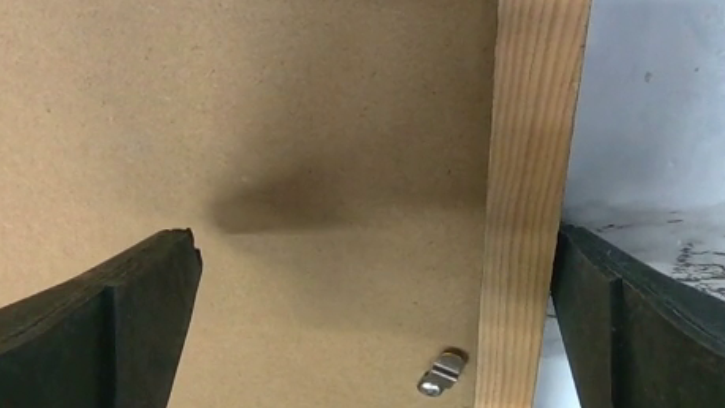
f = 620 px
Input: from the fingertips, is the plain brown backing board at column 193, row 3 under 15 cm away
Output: Yes.
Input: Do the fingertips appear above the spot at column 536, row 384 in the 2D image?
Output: Yes.
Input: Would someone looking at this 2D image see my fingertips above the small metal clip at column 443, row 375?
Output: Yes.
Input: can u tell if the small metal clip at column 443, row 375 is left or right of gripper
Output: I'm going with right.
